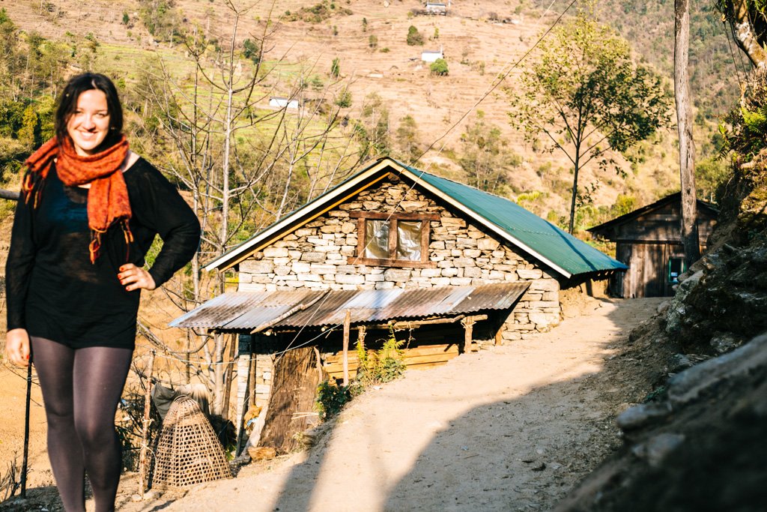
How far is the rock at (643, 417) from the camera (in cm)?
227.3
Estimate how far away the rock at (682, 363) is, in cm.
677.7
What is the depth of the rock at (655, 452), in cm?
176.3
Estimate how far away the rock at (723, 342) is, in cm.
684.4
